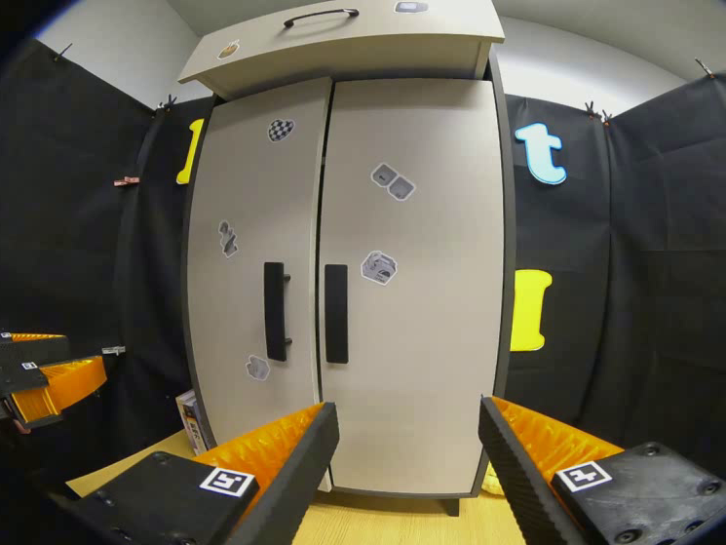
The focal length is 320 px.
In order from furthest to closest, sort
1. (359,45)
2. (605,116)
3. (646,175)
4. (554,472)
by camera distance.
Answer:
1. (605,116)
2. (646,175)
3. (359,45)
4. (554,472)

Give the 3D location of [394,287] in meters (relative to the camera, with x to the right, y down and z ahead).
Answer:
(0.040, 0.022, 0.401)

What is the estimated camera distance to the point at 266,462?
0.301 ft

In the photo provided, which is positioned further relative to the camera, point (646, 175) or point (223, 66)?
point (646, 175)

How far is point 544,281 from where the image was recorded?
980 millimetres

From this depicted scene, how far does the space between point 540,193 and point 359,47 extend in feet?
3.005

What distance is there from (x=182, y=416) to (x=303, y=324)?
471 mm

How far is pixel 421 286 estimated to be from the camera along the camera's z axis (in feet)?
1.308

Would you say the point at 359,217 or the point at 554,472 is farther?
the point at 359,217

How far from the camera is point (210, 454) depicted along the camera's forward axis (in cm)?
9.0

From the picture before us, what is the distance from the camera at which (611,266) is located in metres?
0.927

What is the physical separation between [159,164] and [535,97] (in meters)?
1.598

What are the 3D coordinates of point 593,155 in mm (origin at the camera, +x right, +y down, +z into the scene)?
(935, -551, 940)

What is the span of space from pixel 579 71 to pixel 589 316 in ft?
4.666

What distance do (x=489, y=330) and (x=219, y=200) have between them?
461 mm

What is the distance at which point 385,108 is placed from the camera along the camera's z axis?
39.9 centimetres

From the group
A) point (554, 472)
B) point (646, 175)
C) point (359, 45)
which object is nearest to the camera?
point (554, 472)

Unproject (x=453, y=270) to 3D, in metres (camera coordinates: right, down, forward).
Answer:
(0.118, -0.003, 0.395)

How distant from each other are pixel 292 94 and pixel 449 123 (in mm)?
253

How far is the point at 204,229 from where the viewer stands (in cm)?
46.0

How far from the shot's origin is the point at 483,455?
0.404 m

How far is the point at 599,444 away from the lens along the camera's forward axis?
0.234ft

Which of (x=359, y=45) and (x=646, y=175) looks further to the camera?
(x=646, y=175)
